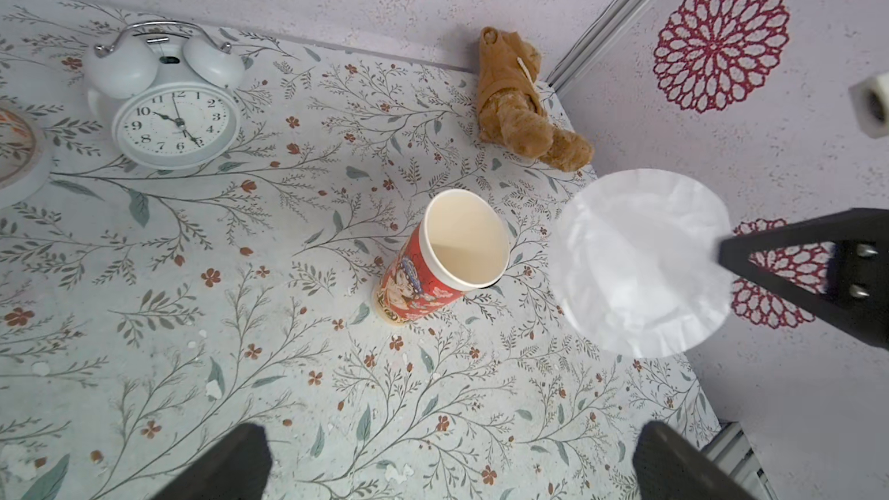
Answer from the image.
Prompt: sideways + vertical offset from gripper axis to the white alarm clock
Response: Left 243 millimetres, up 43 millimetres

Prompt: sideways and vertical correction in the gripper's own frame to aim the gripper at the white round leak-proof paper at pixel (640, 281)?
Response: Right 111 millimetres, down 50 millimetres

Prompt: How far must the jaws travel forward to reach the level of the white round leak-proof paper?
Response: 135 millimetres

